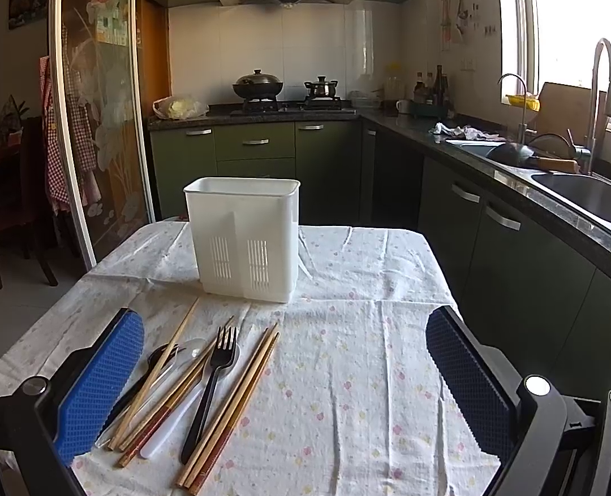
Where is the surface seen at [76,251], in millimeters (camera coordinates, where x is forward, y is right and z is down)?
(1940, -1500, 54)

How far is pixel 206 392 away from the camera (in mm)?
316

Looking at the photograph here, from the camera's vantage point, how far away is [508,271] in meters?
0.705

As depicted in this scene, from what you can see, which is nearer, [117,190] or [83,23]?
[83,23]

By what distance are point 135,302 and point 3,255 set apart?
245.5 cm

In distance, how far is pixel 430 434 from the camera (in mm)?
280

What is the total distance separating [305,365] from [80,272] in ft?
6.373

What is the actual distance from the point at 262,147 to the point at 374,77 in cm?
108.2

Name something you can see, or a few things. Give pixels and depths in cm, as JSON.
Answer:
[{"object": "black fork", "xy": [211, 384], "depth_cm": 32.6}]

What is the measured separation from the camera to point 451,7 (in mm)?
1546

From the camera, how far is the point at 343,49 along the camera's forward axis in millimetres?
2206

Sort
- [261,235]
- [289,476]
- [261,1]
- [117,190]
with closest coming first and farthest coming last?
1. [289,476]
2. [261,235]
3. [117,190]
4. [261,1]

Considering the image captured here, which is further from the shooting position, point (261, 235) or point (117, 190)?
point (117, 190)

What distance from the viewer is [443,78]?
176.3 centimetres

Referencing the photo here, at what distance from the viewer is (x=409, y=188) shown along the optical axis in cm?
132.1

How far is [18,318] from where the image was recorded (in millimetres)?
1352

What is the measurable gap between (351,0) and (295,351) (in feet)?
7.965

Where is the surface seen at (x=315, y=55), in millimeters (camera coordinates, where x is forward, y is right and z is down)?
(2203, 93, -1360)
